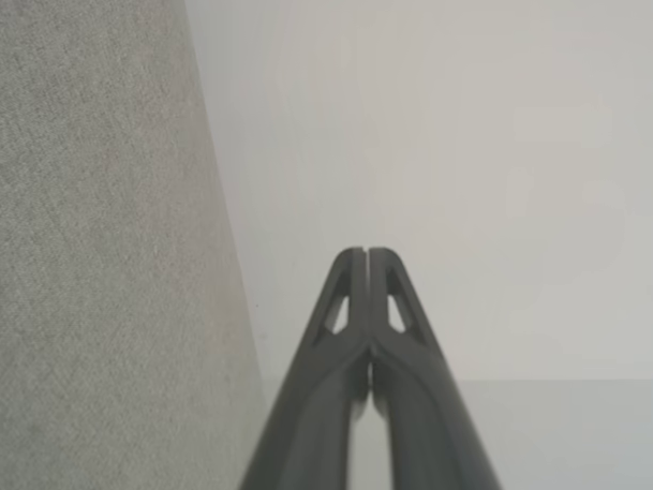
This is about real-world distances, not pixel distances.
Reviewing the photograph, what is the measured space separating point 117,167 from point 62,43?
5.5 centimetres

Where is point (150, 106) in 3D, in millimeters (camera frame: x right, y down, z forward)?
(-83, -65, 249)

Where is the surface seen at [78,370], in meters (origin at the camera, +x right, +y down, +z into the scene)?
(-0.093, 0.047, 0.213)

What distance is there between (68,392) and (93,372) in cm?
1.5

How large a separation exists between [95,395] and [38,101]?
117 mm

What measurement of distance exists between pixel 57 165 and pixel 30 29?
0.154 ft

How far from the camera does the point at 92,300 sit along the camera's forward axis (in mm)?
217

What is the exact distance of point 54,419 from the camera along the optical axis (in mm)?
202

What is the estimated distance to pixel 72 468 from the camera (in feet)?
0.70

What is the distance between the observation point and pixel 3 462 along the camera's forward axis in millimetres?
182

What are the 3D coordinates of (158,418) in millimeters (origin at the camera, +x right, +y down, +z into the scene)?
(-81, 83, 273)

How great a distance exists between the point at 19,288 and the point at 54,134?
53 mm

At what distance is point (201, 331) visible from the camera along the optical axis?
12.48 inches

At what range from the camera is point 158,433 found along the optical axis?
27.4 cm

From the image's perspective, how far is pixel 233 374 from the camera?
0.37m

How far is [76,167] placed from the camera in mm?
202

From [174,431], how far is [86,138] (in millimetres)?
160

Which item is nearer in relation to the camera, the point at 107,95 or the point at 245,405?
the point at 107,95

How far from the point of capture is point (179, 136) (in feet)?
0.91
